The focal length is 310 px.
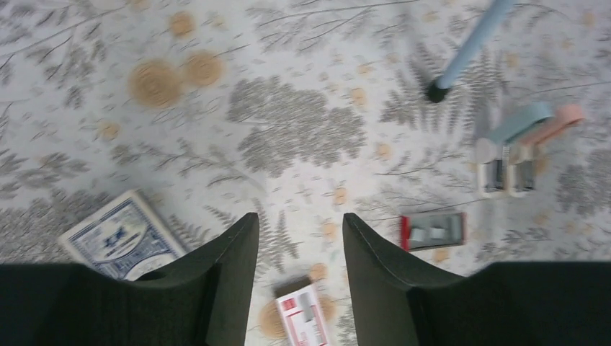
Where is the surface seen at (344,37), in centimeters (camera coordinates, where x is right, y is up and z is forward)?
(3.5, 13.0, 28.9)

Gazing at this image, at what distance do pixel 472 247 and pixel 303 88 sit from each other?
25.4cm

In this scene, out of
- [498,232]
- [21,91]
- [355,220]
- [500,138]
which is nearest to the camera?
[355,220]

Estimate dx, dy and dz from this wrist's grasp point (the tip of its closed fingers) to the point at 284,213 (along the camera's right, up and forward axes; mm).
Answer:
(-18, -16, 141)

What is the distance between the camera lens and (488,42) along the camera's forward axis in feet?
1.07

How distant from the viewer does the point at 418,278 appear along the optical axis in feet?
0.23

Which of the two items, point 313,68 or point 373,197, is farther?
point 373,197

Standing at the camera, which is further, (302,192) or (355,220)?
(302,192)

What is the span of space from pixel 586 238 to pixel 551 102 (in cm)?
17.9

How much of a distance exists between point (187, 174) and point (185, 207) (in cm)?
2.9

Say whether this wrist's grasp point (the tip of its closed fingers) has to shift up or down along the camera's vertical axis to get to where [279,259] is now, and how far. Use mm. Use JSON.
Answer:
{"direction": "down", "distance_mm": 60}

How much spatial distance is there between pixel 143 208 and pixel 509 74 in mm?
388

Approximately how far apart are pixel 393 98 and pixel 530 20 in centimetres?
18.8

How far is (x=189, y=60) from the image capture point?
259mm

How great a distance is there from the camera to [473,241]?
1.126 feet

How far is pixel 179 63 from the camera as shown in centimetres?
25.8

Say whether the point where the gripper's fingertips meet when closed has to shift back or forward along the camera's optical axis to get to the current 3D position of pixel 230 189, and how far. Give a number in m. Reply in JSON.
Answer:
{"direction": "forward", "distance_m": 0.127}

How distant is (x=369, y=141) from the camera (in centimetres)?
30.4

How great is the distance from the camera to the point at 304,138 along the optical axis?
0.946 ft

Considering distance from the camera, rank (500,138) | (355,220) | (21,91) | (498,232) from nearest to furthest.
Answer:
(355,220)
(21,91)
(500,138)
(498,232)

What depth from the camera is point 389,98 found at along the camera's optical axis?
0.30 meters

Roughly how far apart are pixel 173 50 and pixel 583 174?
1.557 feet

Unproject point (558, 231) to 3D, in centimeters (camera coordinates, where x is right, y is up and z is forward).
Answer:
(30.4, -6.7, 37.1)

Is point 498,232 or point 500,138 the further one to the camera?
point 498,232

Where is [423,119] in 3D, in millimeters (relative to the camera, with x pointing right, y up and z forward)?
(119, 58, 316)

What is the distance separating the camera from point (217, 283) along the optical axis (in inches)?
3.00

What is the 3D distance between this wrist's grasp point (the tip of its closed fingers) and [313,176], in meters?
0.15
